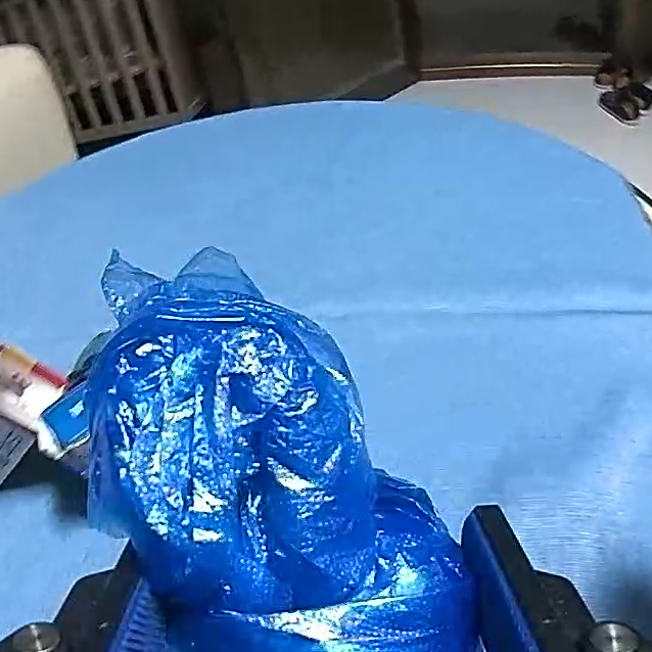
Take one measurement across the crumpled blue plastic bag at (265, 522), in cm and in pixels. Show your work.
Real size ≈ 4.2 cm
Edge pixels: (149, 584), (372, 465)
Size in the image = sqrt((372 - 149)^2 + (584 - 465)^2) = 253 px
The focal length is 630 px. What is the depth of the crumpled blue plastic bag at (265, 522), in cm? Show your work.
Distance = focal length * real size / size in the image = 630 * 4.2 / 253 = 10.5 cm
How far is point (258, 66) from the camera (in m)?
1.861
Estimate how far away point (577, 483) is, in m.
0.283
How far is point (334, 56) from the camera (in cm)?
209.4
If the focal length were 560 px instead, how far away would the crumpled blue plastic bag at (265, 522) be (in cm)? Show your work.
Distance = focal length * real size / size in the image = 560 * 4.2 / 253 = 9.3 cm
